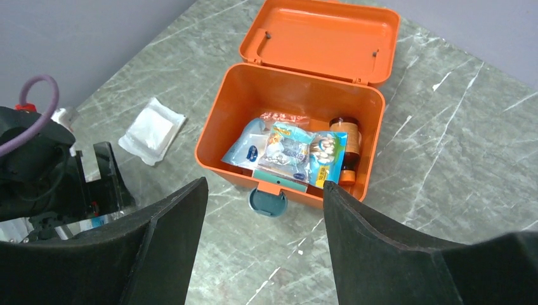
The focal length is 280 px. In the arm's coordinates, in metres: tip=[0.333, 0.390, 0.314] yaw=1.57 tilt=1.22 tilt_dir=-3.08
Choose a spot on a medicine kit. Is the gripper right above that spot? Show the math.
Medicine kit: at (318, 46)
Going straight down, the gripper lands at: (301, 228)
Offset right in the image ≈ 0.041 m
Offset up in the image ≈ 0.267 m
Image right, in the arm's axes = (cos(yaw), sin(yaw)) = (cos(1.57), sin(1.57)) = (0.001, 1.000)
Image up, in the arm's axes = (-sin(yaw), cos(yaw)) = (-1.000, 0.001)
Move = offset right · image right + offset up · image up = 0.041 · (0.001, 1.000) + 0.267 · (-1.000, 0.001) = (-0.267, 0.041) m
Target = tip + move = (0.333, 0.390) + (-0.267, 0.041) = (0.066, 0.431) m
Length of the move = √((-0.267)² + 0.041²) = 0.270 m
Lined up (within 0.02 m)? 0.270 ≥ 0.02, so no
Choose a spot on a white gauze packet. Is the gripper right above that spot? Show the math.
White gauze packet: at (146, 140)
Going straight down, the gripper lands at: (301, 228)
Offset right in the image ≈ -0.272 m
Offset up in the image ≈ 0.154 m
Image right, in the arm's axes = (cos(yaw), sin(yaw)) = (cos(1.57), sin(1.57)) = (0.001, 1.000)
Image up, in the arm's axes = (-sin(yaw), cos(yaw)) = (-1.000, 0.001)
Move = offset right · image right + offset up · image up = -0.272 · (0.001, 1.000) + 0.154 · (-1.000, 0.001) = (-0.154, -0.272) m
Target = tip + move = (0.333, 0.390) + (-0.154, -0.272) = (0.179, 0.118) m
Length of the move = √((-0.154)² + (-0.272)²) = 0.313 m
Lined up (within 0.02 m)? 0.313 ≥ 0.02, so no
